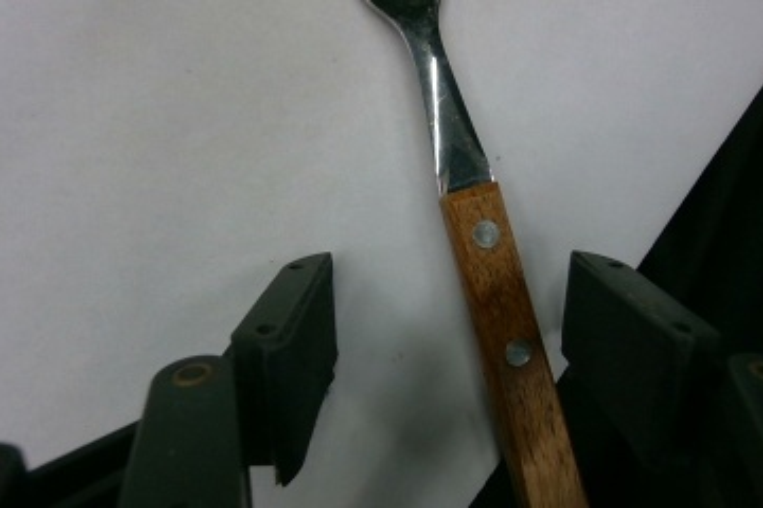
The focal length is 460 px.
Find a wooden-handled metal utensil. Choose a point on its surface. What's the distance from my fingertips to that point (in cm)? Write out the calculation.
Where the fingertips would meet: pixel (452, 285), depth ≈ 11.4 cm
Wooden-handled metal utensil: pixel (533, 439), depth ≈ 10.0 cm
Ahead = object depth − fingertip depth = 10.0 − 11.4 = -1.4 cm
Right of the fingertips ≈ 1.7 cm
Down from the fingertips ≈ 3.3 cm
Distance = √(ahead² + right² + down²) = √((-1.4)² + 1.7² + 3.3²) = 4.0 cm
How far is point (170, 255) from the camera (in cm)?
10.4
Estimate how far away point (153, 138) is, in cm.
10.4
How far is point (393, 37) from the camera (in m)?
0.110
